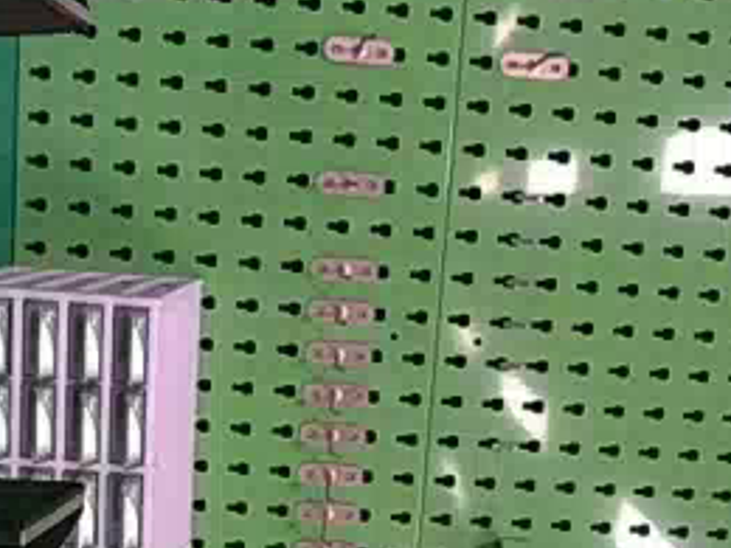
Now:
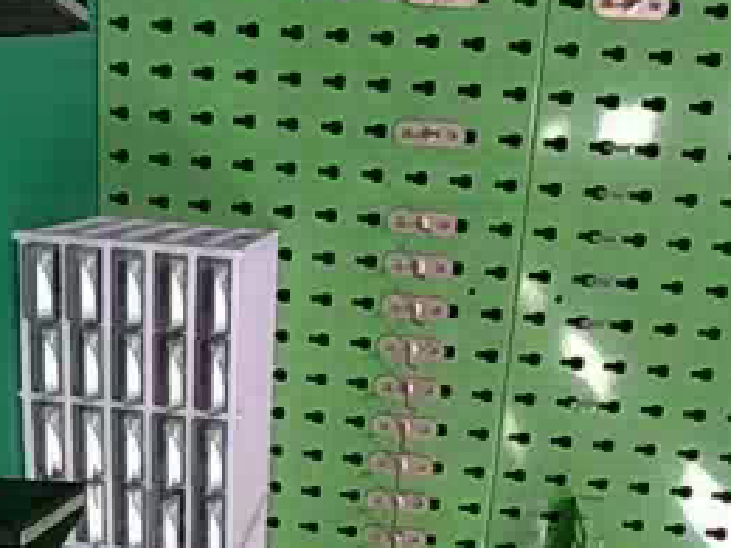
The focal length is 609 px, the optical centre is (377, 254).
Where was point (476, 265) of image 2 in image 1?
[397, 311]
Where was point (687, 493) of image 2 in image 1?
[606, 528]
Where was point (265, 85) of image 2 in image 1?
[189, 136]
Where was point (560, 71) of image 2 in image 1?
[473, 126]
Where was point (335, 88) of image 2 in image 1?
[258, 139]
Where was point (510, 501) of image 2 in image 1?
[437, 546]
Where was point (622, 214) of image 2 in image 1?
[534, 259]
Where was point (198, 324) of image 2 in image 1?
[114, 374]
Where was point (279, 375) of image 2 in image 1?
[202, 426]
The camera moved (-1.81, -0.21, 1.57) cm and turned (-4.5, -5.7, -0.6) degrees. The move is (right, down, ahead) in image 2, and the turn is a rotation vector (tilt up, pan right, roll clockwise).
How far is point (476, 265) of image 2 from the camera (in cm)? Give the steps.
Same point in image 1: (397, 311)
Lens distortion: small
With the camera's turn undone = (397, 311) rotated by (4.5, 5.7, 0.6) degrees = (458, 264)
Shift in x = 458 - 476 = -18 px
Pixels from centre = 458 - 377 = 81 px
Depth = (focal length · move right - pixels from centre · move ahead) / shift = (609 · (-1.81) - 81 · 1.57) / (-18) = (-1102.29 - 127.17) / (-18) = -1229.46 / (-18) = 68.3 cm
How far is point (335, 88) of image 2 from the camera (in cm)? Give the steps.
Same point in image 1: (258, 139)
Lens distortion: small
With the camera's turn undone = (258, 139) rotated by (4.5, 5.7, 0.6) degrees = (320, 90)
Shift in x = 320 - 335 = -15 px
Pixels from centre = 320 - 377 = -57 px
Depth = (focal length · move right - pixels from centre · move ahead) / shift = (609 · (-1.81) - (-57) · 1.57) / (-15) = (-1102.29 - (-89.49)) / (-15) = -1012.8 / (-15) = 67.5 cm
